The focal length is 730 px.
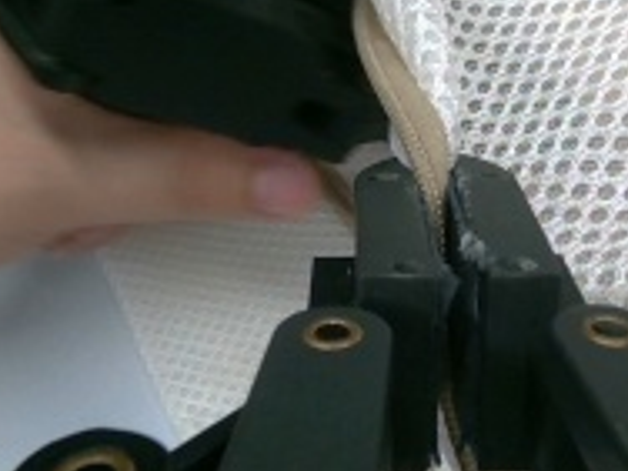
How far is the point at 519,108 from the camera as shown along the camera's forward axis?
0.560 feet

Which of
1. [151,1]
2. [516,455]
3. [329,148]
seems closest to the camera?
[516,455]

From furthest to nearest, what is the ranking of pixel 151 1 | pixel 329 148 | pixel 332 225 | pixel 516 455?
pixel 332 225 → pixel 329 148 → pixel 151 1 → pixel 516 455

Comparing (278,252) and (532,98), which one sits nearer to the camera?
(532,98)

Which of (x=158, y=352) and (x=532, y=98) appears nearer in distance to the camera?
(x=532, y=98)

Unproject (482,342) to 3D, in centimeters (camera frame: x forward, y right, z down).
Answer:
(7.9, 1.9, 1.2)

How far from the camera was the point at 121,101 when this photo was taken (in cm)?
14.2

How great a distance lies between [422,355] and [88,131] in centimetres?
10.5

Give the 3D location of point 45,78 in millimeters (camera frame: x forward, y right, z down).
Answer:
(136, -49, -29)

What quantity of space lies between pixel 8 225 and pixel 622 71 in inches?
5.81

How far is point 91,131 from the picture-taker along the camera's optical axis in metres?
0.159

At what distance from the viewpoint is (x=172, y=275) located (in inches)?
8.44

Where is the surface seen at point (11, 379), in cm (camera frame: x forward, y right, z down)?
(22.8, -8.9, 4.2)

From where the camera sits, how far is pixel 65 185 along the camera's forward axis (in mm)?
163

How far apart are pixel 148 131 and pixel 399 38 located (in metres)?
0.063

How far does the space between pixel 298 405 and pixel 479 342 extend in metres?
0.025

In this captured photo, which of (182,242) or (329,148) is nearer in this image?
(329,148)

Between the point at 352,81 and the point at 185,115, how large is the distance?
0.112 ft

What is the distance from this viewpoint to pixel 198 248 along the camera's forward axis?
215 mm

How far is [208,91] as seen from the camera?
0.143 m

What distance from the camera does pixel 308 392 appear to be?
0.215ft

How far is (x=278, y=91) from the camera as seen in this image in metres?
0.145

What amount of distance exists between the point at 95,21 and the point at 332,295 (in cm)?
7.1
